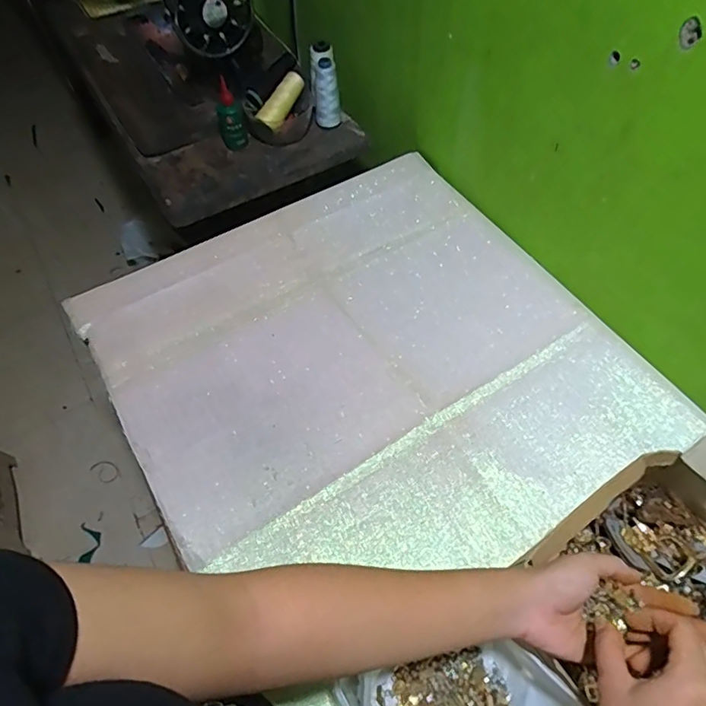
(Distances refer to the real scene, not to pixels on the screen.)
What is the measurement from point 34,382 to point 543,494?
1597 mm

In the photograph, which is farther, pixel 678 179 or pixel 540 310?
pixel 540 310

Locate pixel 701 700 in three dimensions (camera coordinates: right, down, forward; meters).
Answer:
(0.202, 0.201, 0.296)

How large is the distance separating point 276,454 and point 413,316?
0.266 m

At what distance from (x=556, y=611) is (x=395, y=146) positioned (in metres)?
0.778

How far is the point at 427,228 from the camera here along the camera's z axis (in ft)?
2.635

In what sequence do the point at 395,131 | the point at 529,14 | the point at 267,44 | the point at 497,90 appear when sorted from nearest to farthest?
the point at 529,14 → the point at 497,90 → the point at 395,131 → the point at 267,44

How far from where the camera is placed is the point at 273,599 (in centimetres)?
32.7

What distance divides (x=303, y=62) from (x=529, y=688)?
107.8 cm

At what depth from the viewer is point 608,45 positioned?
0.525 meters

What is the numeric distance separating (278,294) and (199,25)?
53.1 centimetres

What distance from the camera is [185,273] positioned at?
761 millimetres

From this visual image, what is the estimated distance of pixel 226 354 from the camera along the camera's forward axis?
0.688m

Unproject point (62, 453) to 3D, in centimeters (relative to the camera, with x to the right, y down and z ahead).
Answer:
(-83.8, 28.8, 147.1)

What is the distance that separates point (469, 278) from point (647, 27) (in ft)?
1.132

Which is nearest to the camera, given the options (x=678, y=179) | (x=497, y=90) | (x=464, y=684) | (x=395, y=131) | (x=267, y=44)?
(x=464, y=684)

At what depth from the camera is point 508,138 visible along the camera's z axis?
27.96 inches

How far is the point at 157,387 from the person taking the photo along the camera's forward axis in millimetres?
664

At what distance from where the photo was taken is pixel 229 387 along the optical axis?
662 millimetres

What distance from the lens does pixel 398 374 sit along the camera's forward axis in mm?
662

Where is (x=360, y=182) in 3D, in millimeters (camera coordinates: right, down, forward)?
(14, -289, 866)

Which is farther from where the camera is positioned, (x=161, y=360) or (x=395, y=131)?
(x=395, y=131)

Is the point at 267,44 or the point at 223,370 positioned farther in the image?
the point at 267,44
